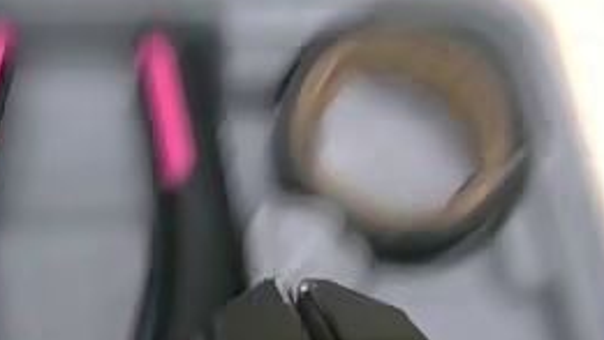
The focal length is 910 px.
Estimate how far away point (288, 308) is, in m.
0.083
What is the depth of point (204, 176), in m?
0.137
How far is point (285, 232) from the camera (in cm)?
14.2
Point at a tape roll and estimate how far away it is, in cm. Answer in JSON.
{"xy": [450, 68], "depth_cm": 15.7}
